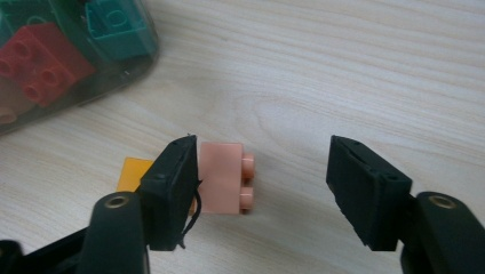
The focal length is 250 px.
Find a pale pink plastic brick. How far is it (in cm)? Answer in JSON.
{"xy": [223, 177], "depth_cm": 11.0}
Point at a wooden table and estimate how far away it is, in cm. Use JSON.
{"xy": [343, 69], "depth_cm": 15.7}
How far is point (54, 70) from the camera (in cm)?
12.8
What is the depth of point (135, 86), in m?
0.164
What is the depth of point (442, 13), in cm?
16.5
